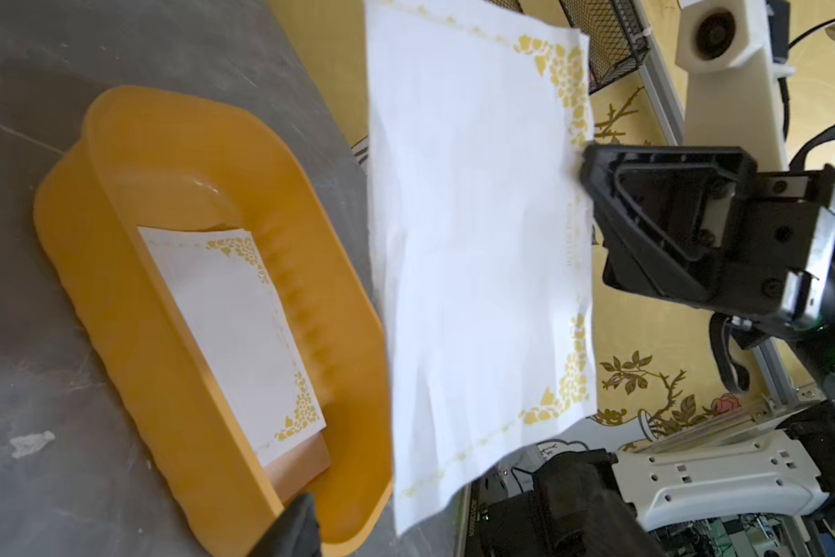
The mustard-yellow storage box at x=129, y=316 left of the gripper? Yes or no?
Yes.

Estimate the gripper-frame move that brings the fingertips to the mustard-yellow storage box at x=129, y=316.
Left 13.9 cm, down 2.3 cm and forward 10.5 cm.

